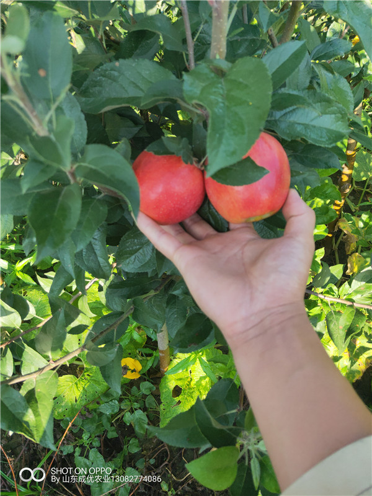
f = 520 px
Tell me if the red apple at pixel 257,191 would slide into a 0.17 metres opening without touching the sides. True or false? true
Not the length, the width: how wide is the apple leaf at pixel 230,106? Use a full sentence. To grasp the apple leaf at pixel 230,106, the gripper must open about 0.058 metres.
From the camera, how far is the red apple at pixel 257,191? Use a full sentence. The depth of the red apple at pixel 257,191 is 0.454 metres.
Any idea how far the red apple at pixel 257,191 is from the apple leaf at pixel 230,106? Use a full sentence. The vector from the red apple at pixel 257,191 to the apple leaf at pixel 230,106 has a length of 0.102 metres.
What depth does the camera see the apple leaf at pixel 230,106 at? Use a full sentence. The apple leaf at pixel 230,106 lies at roughly 0.371 metres from the camera.
